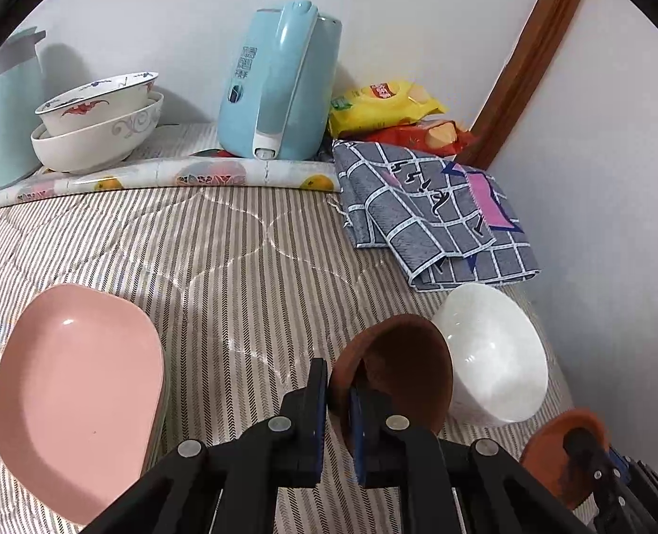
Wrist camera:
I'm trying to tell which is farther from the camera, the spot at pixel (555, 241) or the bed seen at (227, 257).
spot at pixel (555, 241)

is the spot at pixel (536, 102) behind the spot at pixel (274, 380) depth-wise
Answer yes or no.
yes

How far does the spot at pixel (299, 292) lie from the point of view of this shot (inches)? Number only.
9.7

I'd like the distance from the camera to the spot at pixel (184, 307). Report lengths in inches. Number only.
8.1

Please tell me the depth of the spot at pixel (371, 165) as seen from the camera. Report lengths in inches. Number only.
11.5

